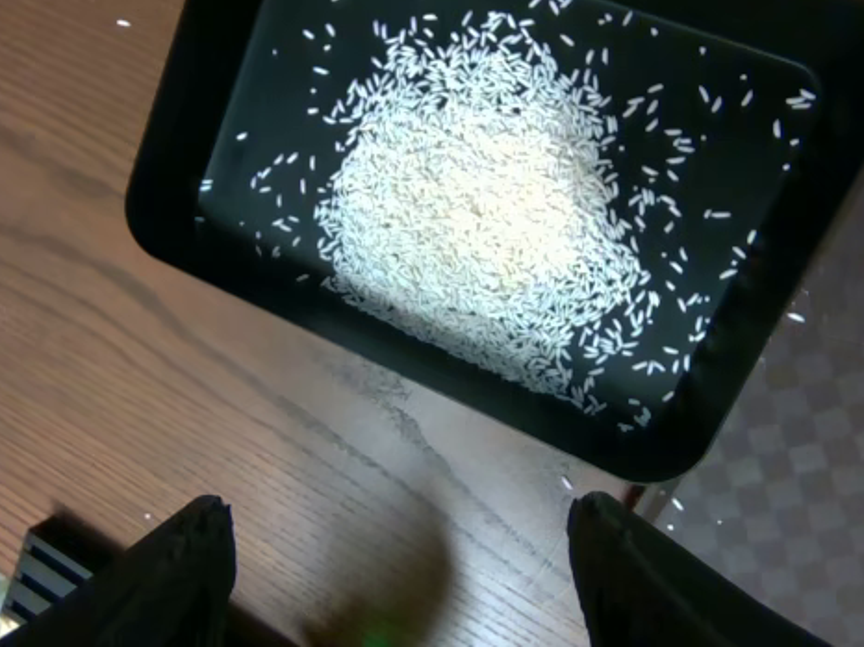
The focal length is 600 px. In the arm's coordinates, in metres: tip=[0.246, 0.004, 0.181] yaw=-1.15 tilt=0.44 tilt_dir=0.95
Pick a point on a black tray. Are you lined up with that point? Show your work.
Black tray: pixel (796, 38)
Spot straight below the gripper: (488, 355)
Offset right in the picture ≈ 0.115 m
Offset up in the picture ≈ 0.129 m
Picture right, in the arm's axes = (cos(yaw), sin(yaw)) = (cos(-1.15), sin(-1.15)) = (0.408, -0.913)
Picture up, in the arm's axes = (-sin(yaw), cos(yaw)) = (0.913, 0.408)
Move = offset right × picture right + offset up × picture up = 0.115 × (0.408, -0.913) + 0.129 × (0.913, 0.408) = (0.165, -0.052) m
New position = tip + move = (0.246, 0.004) + (0.165, -0.052) = (0.411, -0.048) m
Distance to move = √(0.165² + (-0.052)²) = 0.173 m
Lined up (within 0.02 m)? 0.173 ≥ 0.02, so no
